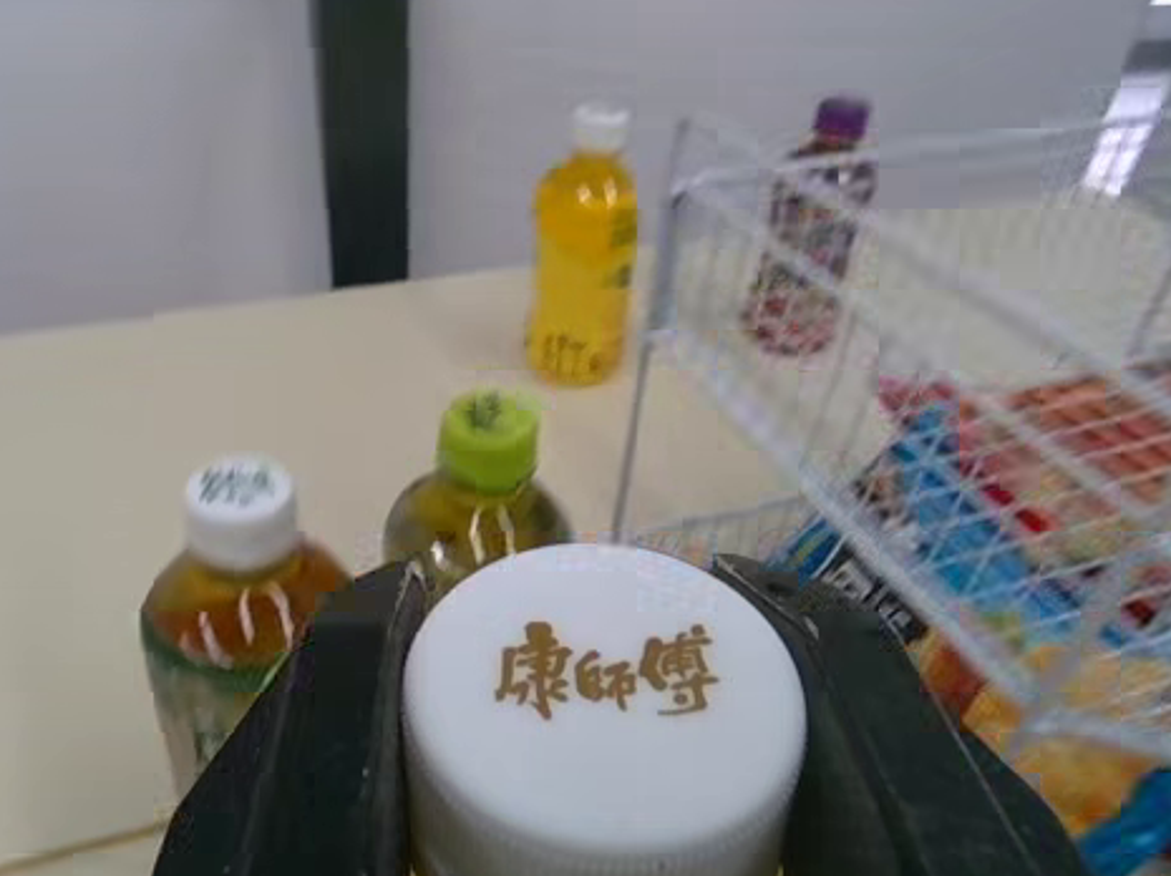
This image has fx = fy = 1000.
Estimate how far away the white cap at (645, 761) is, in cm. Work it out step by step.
True span ≈ 2.8 cm
Opposite edges: (409, 761), (799, 761)
Apparent span = 799 - 409 = 390 px
Depth = focal length × true span / apparent span = 1000 × 2.8 / 390 = 7.2 cm
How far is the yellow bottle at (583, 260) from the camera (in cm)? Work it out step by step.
True span ≈ 15.6 cm
Opposite edges: (576, 384), (592, 103)
Apparent span = √((592 - 576)² + (384 - 103)²) = 281 px
Depth = focal length × true span / apparent span = 1000 × 15.6 / 281 = 55.5 cm
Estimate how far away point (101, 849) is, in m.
0.350
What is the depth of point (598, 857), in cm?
6.6
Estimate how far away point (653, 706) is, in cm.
7.3
